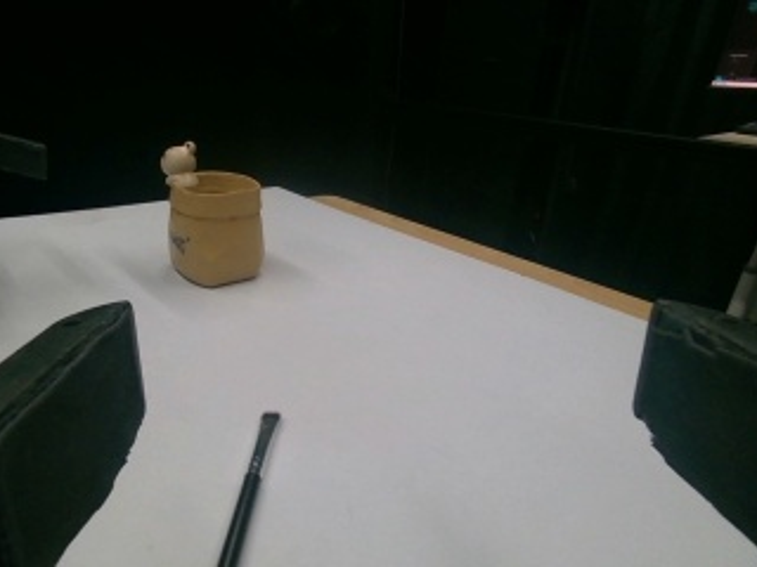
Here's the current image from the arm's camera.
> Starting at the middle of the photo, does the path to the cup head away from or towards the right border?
away from
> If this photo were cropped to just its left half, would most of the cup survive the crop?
yes
